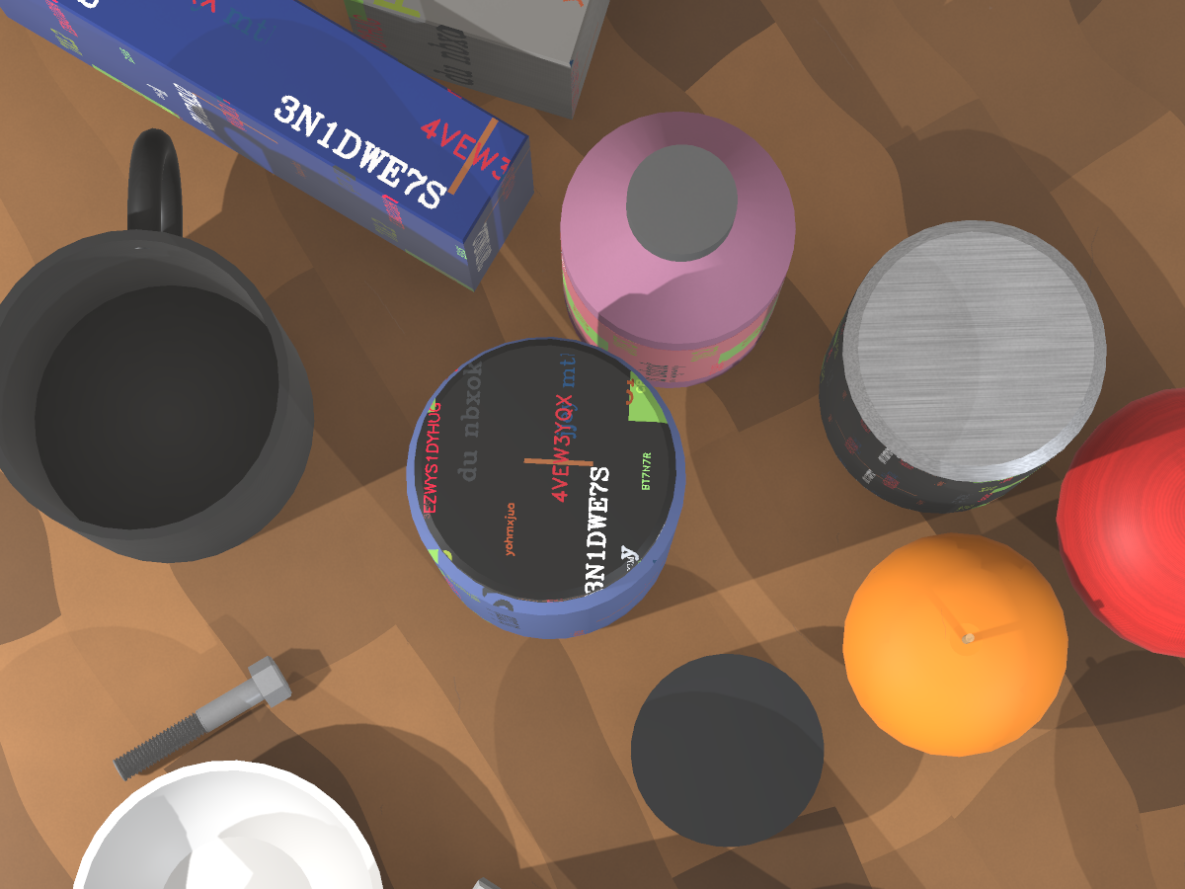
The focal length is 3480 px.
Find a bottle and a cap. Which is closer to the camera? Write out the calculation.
Bottle: pixel (675, 246), depth ≈ 93.7 cm
Cap: pixel (727, 750), depth ≈ 104.7 cm
Compare the depths: 93.7 < 104.7
Closer: bottle
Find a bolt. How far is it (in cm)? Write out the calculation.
Position in the image: (208, 717)
Opposite edges: (118, 772), (281, 674)
Apparent size = √((281 − 118)² + (772 − 674)²) = 190 px
Actual size ≈ 5.8 cm
Distance = focal length × actual size ÷ apparent size = 3480 × 5.8 ÷ 190 = 106.2 cm
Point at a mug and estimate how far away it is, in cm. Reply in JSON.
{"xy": [150, 385], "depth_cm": 107.6}
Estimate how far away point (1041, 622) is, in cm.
101.9
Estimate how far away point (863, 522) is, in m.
1.076
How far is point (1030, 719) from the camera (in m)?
1.026
